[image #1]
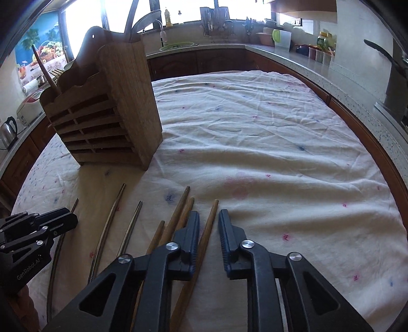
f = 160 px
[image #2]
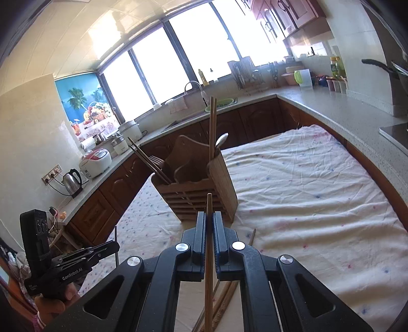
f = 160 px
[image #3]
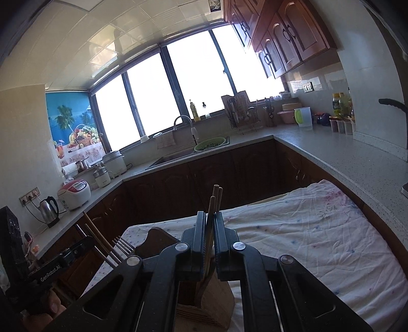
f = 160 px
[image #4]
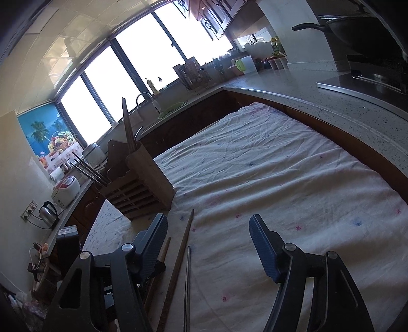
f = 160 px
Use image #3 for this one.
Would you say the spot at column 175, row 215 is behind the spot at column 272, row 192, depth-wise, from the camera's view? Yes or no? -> yes
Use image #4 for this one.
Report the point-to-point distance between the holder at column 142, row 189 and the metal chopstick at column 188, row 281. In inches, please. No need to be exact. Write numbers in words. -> seven inches
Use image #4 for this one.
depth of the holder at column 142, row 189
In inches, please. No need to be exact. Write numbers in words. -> eleven inches
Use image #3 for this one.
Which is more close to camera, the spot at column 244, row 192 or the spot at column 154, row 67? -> the spot at column 244, row 192
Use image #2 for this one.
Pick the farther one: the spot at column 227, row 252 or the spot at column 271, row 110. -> the spot at column 271, row 110
